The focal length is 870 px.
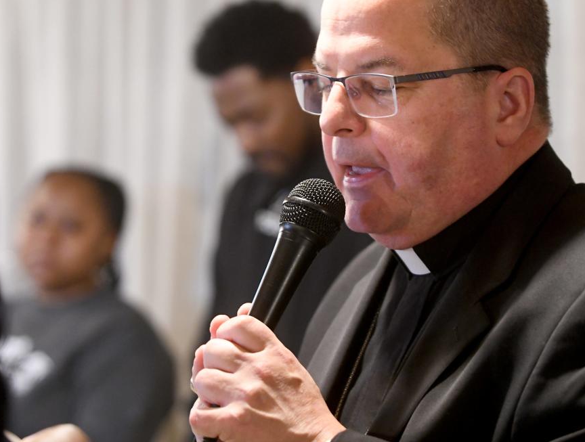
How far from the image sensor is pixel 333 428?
3.46 ft

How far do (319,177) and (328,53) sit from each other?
1.13 meters

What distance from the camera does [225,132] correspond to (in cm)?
333

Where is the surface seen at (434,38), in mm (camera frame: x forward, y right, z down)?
(1189, 194, -250)

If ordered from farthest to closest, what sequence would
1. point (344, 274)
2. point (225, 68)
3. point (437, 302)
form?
point (225, 68)
point (344, 274)
point (437, 302)

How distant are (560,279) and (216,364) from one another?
0.44 meters

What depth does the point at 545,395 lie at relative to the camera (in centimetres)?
101

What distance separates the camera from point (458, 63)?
1202 millimetres

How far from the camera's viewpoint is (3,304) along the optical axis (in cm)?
84

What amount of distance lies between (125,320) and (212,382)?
1985 millimetres

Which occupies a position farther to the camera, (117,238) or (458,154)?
(117,238)

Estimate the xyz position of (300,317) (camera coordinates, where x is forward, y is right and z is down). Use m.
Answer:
(2.04, 0.02, 0.22)

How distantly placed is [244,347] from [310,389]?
0.31 feet

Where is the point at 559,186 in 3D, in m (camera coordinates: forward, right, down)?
(1.22, 0.37, -0.05)

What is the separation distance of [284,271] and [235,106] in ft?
5.61

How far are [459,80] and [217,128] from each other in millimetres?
2240

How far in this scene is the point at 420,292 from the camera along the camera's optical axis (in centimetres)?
132

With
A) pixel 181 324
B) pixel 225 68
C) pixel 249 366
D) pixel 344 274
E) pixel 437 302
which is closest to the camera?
pixel 249 366

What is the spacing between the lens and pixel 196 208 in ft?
11.4

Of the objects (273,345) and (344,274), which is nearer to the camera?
(273,345)

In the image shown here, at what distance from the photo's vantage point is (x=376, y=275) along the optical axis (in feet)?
4.63

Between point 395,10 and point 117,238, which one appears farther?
point 117,238

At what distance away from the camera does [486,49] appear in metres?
1.21
